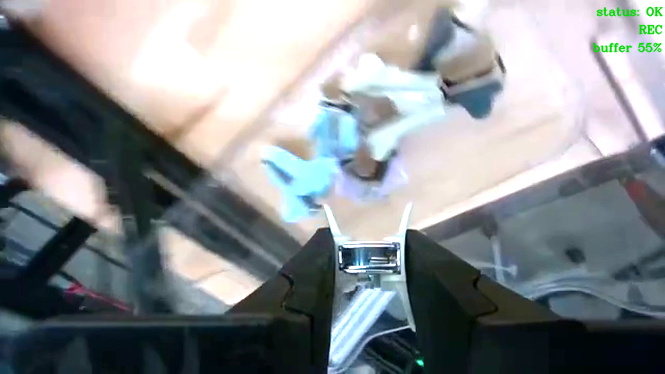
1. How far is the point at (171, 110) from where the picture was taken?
Around 248 millimeters.
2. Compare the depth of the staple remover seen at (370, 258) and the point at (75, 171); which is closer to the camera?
The staple remover seen at (370, 258).
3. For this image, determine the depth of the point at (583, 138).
I'd estimate 204 millimeters.
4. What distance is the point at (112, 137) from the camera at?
Close to 240 millimeters.
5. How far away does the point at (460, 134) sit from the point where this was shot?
It's 217 millimeters away.
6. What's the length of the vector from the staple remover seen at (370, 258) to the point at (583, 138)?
Close to 185 millimeters.
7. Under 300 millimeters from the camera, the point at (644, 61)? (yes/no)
Yes
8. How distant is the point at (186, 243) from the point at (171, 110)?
The distance is about 135 millimeters.
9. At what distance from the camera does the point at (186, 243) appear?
322 millimeters or so.
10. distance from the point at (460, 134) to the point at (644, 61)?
My estimate is 95 millimeters.
